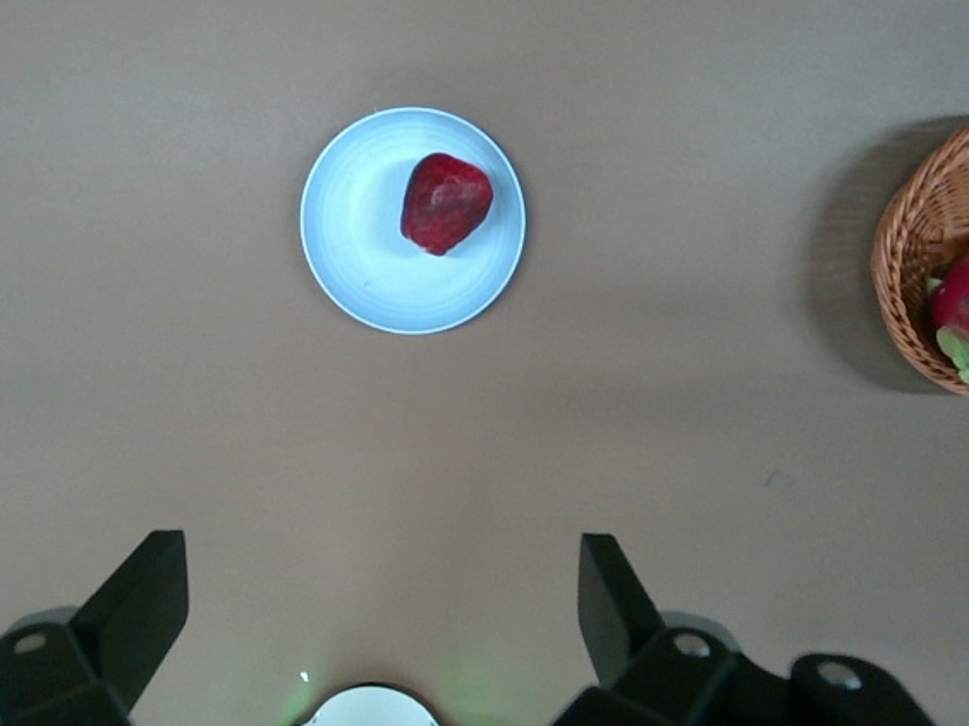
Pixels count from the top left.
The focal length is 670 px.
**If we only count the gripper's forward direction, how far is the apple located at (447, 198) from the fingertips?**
36.3 cm

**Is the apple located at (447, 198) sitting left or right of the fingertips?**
right

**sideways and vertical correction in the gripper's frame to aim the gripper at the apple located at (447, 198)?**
2.7 cm right and 12.6 cm up

